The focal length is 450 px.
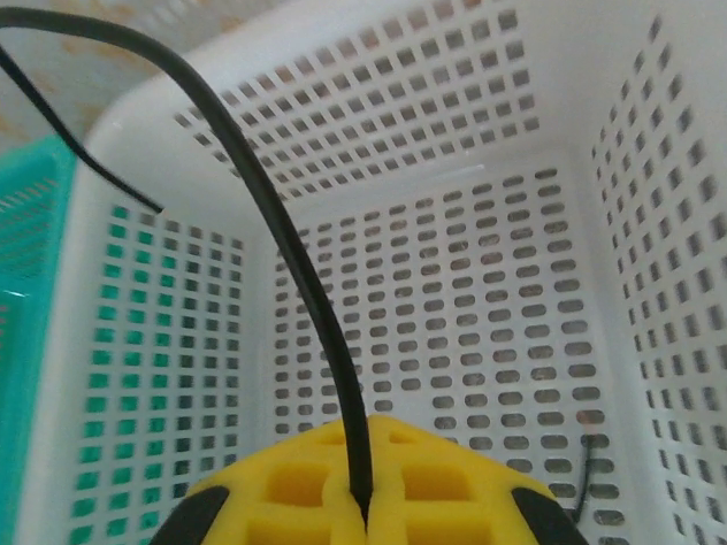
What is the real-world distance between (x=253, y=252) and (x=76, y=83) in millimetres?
179

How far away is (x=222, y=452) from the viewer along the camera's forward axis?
24.2cm

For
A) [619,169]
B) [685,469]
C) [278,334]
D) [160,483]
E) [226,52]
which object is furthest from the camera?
[278,334]

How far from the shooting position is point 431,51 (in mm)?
181

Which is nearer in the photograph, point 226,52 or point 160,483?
point 226,52

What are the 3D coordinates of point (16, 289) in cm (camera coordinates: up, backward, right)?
(-1.5, -39.6, -30.5)

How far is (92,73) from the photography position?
304 millimetres

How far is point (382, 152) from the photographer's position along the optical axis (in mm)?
234

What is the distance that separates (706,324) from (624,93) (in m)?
0.084

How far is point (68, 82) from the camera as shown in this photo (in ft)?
1.019

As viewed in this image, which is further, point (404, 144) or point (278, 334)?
point (278, 334)

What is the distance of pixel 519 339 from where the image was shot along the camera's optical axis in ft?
0.674

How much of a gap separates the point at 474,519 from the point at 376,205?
0.691 feet

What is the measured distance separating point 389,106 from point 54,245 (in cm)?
17.5

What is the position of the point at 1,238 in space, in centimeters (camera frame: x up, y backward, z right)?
(2.5, -33.3, -26.8)

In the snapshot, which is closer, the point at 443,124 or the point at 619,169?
the point at 619,169

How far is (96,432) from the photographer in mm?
199

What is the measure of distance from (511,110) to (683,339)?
0.121 m

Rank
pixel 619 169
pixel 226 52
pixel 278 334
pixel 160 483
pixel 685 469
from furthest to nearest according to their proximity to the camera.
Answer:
pixel 278 334 → pixel 160 483 → pixel 226 52 → pixel 619 169 → pixel 685 469

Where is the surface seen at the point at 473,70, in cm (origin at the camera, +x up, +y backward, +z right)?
(8.5, -18.8, 4.7)

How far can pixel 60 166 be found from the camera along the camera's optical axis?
23.6 cm

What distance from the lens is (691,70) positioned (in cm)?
11.3

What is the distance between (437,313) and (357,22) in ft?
0.444
